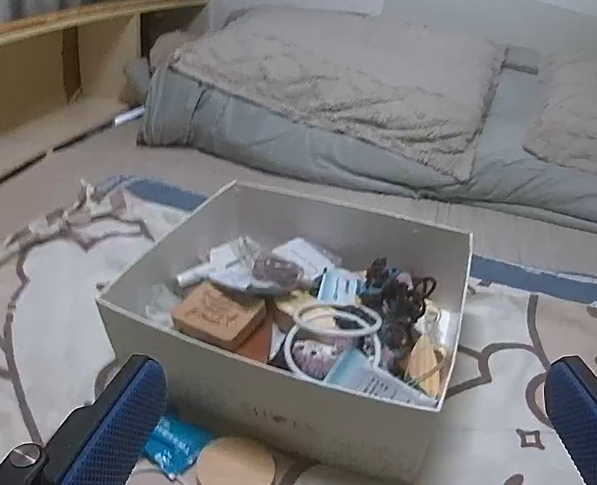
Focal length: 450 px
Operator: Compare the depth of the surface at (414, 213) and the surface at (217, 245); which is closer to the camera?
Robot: the surface at (217, 245)
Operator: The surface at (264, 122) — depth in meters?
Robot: 0.877 m
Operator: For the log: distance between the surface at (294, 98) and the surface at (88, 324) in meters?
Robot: 0.599 m
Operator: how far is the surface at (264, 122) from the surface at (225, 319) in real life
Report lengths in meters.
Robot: 0.573 m
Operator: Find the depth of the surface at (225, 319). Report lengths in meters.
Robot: 0.394 m
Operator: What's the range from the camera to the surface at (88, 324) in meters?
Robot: 0.486 m
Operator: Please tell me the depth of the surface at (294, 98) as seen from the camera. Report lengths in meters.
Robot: 0.875 m
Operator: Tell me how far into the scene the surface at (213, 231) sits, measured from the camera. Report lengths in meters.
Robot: 0.537 m
